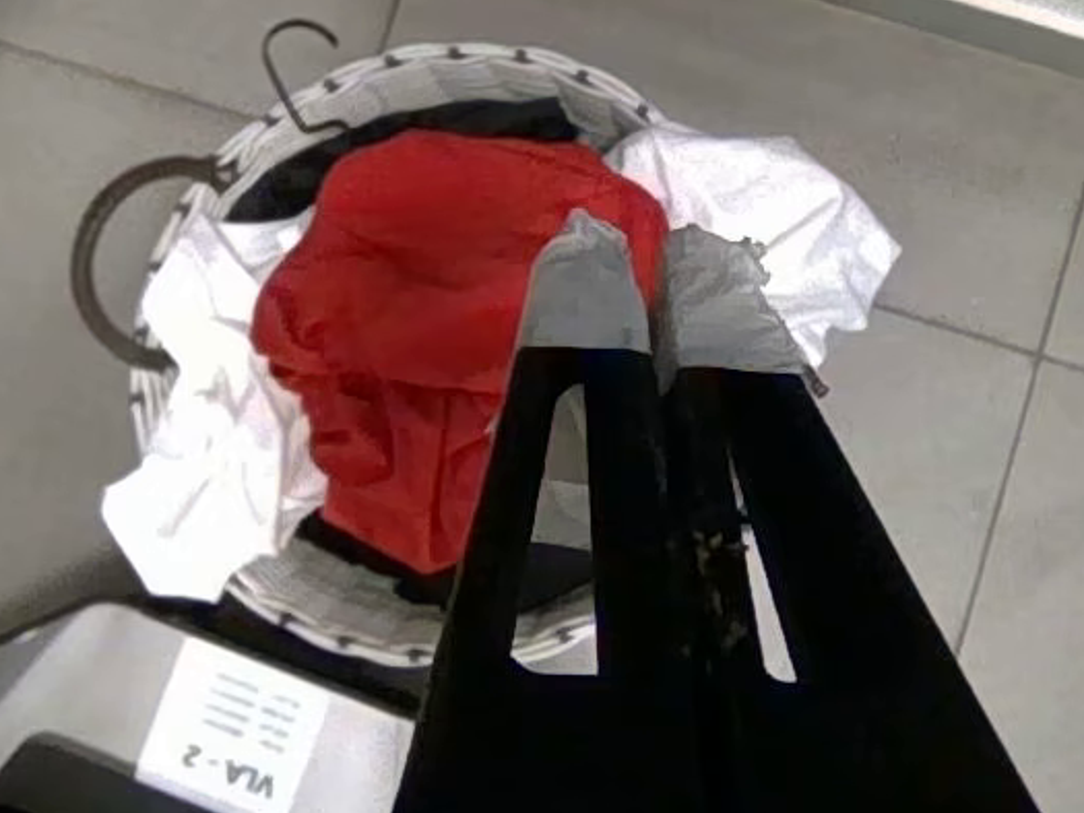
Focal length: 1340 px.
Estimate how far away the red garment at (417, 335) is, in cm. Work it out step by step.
True size ≈ 21.9 cm
Edges: (320, 465), (560, 145)
Apparent size = sqrt((560 - 320)^2 + (465 - 145)^2) = 400 px
Distance from the camera = focal length * true size / apparent size = 1340 * 21.9 / 400 = 73.4 cm
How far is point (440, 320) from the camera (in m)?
0.68
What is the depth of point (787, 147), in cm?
75.7
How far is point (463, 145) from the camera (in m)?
0.74
